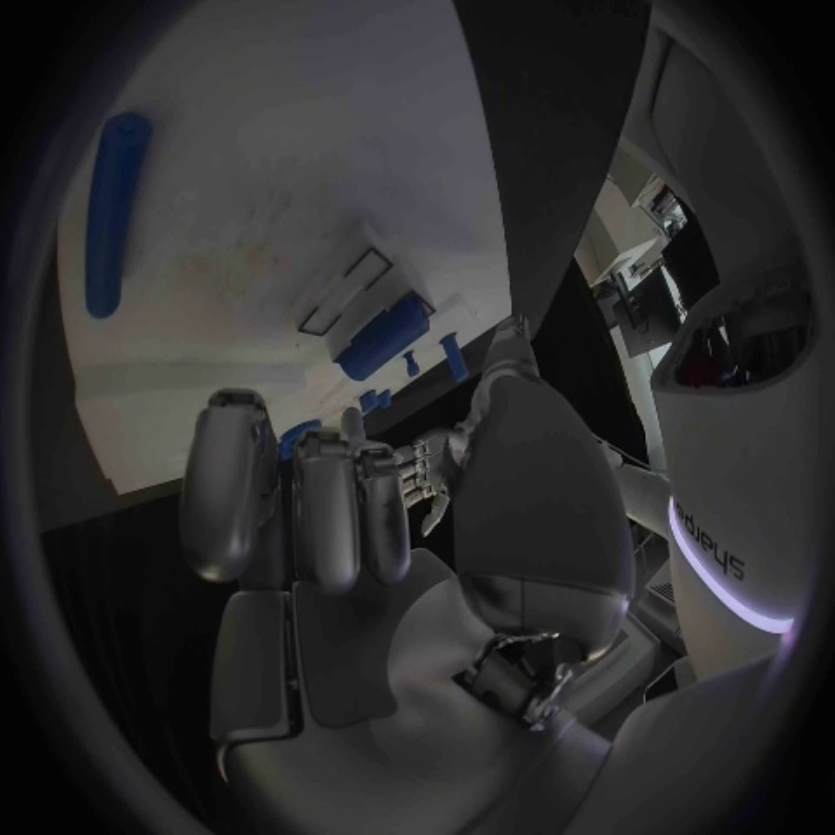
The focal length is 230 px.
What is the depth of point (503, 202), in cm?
11.2
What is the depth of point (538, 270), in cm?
22.4
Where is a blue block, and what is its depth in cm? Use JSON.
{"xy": [392, 331], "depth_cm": 13.3}
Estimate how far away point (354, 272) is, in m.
0.101
